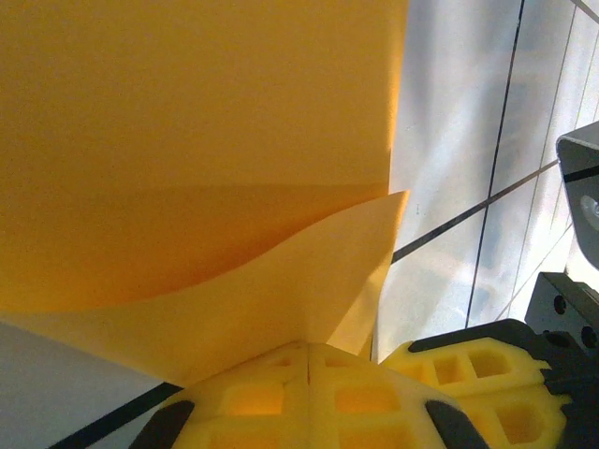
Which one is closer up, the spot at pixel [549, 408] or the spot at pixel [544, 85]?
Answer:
the spot at pixel [549, 408]
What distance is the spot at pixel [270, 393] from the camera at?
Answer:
7.2 centimetres
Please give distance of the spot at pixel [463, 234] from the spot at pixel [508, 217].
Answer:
7.2 centimetres
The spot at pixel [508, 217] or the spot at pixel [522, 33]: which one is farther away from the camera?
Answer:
the spot at pixel [508, 217]
